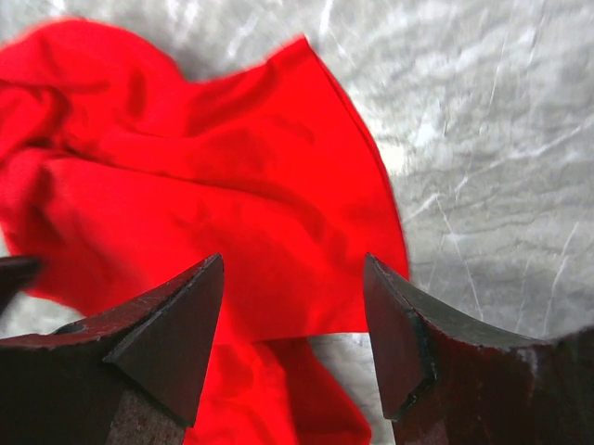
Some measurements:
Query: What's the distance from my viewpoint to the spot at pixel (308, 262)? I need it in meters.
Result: about 0.188 m
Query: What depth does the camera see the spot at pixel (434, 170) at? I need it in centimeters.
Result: about 17.2 cm
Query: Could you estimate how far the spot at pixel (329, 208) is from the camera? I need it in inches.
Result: about 7.5 in
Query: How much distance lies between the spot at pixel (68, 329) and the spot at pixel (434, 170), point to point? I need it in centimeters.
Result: about 15.4 cm
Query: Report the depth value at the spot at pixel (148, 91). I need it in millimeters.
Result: about 221 mm
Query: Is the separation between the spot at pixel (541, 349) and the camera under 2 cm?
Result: no
